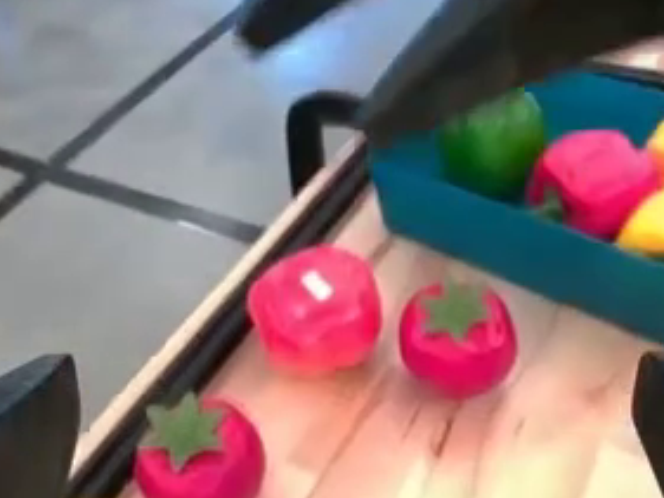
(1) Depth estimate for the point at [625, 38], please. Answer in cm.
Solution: 19 cm.
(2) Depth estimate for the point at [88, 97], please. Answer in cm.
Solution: 245 cm.
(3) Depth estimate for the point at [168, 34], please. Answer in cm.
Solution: 276 cm.
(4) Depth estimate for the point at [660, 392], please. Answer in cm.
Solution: 10 cm.
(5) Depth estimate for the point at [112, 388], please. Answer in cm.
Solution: 153 cm.
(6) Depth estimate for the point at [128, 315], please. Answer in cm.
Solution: 169 cm.
